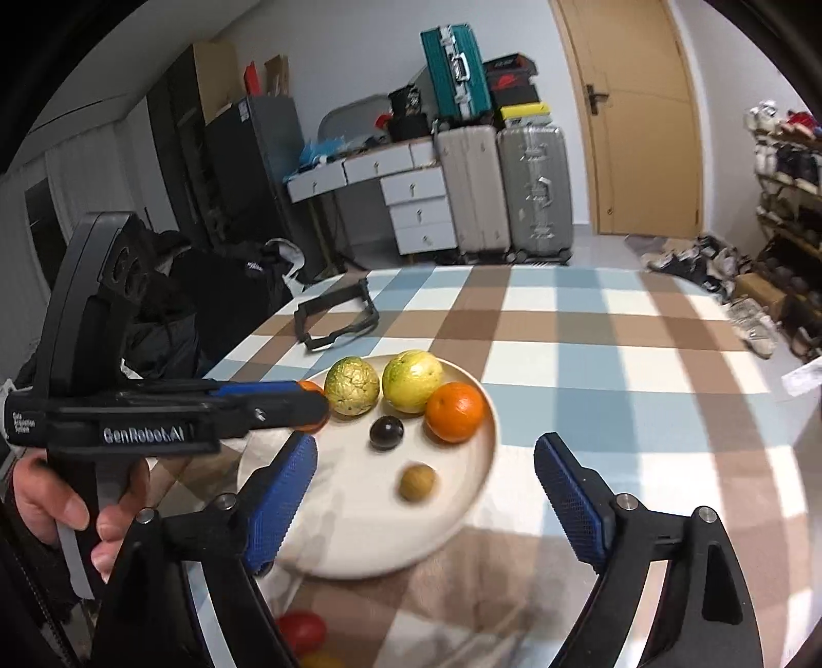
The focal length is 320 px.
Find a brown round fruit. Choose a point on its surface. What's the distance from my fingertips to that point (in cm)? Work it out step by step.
Where the fingertips would meet: pixel (428, 443), depth ≈ 12.9 cm
Brown round fruit: pixel (417, 479), depth ≈ 18.3 cm
Ahead = object depth - fingertip depth = 18.3 - 12.9 = 5.4 cm
Right of the fingertips ≈ -0.6 cm
Down from the fingertips ≈ 3.9 cm
Total distance = √(ahead² + right² + down²) = √(5.4² + (-0.6)² + 3.9²) = 6.7 cm
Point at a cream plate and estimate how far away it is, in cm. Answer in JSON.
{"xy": [352, 527], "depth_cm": 17.9}
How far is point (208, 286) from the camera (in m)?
0.641
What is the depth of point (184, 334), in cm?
54.9
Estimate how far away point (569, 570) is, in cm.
13.1
